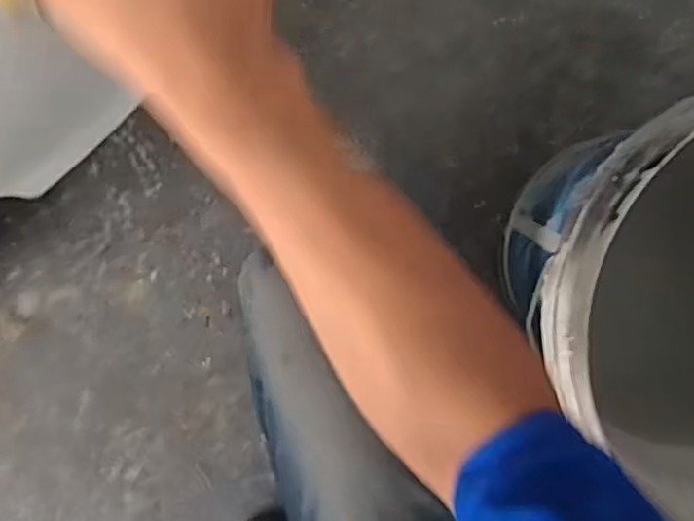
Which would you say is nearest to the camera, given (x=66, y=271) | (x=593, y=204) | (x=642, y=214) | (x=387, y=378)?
(x=387, y=378)

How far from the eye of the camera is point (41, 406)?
0.818m

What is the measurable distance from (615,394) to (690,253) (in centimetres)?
18.8

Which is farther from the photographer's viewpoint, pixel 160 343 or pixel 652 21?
pixel 160 343

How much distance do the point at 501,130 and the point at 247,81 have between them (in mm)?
528

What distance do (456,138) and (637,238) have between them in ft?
0.729

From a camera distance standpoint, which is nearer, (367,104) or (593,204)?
(593,204)

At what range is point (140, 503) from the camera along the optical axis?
824 mm

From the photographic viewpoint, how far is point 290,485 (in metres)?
0.561

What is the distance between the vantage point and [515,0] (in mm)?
700

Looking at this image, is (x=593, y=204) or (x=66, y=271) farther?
(x=66, y=271)

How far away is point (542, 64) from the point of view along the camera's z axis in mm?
714

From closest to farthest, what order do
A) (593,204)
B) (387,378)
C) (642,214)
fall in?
1. (387,378)
2. (593,204)
3. (642,214)

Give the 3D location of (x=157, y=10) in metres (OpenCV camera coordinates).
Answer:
(-0.058, -0.078, 0.216)

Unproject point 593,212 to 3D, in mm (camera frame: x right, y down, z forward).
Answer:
(155, -30, 414)

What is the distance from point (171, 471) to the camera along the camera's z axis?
81.9 cm

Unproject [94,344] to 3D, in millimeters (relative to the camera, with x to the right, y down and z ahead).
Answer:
(-270, 88, 798)

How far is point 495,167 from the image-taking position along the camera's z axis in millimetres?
722

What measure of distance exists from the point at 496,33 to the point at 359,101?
16.5 cm

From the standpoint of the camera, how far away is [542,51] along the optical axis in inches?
28.03

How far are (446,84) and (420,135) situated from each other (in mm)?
62

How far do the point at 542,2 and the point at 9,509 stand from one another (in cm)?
80.8

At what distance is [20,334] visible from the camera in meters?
0.807
